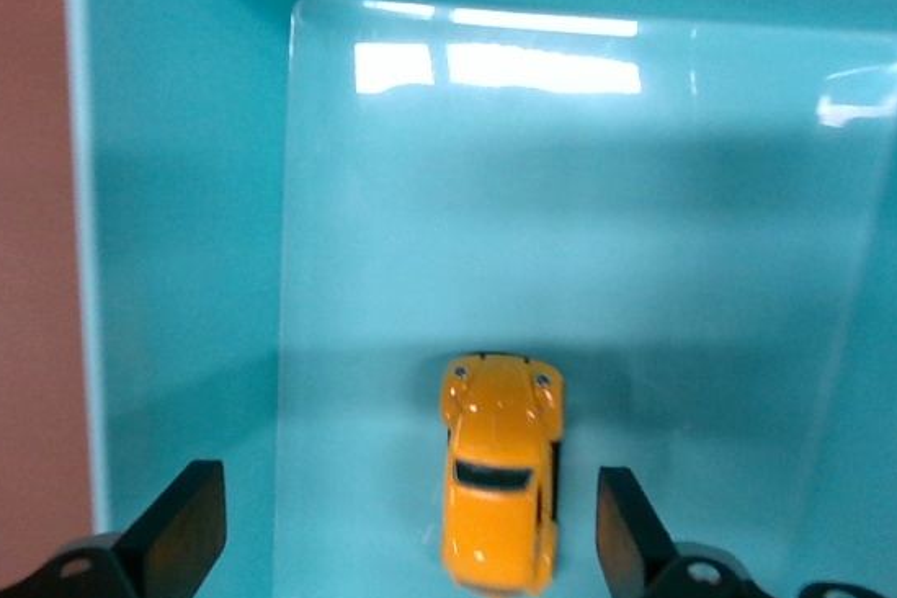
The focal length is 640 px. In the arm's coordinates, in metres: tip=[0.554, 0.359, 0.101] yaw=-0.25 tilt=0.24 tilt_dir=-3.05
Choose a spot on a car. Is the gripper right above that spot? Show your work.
Car: pixel (500, 399)
Where the gripper would land: (474, 390)
Gap right in the picture ~ 0.010 m
Gap up in the picture ~ -0.003 m
Picture right, in the arm's axes = (cos(yaw), sin(yaw)) = (cos(-0.25), sin(-0.25)) = (0.969, -0.247)
Picture up, in the arm's axes = (-sin(yaw), cos(yaw)) = (0.247, 0.969)
Move = gap right * picture right + gap up * picture up = 0.010 * (0.969, -0.247) + (-0.003) * (0.247, 0.969) = (0.009, -0.005) m
Goal = tip + move = (0.554, 0.359) + (0.009, -0.005) = (0.563, 0.354) m
Distance to move = sqrt(0.009**2 + (-0.005)**2) = 0.010 m
Lined up (within 0.02 m)? 0.010 < 0.02, so yes
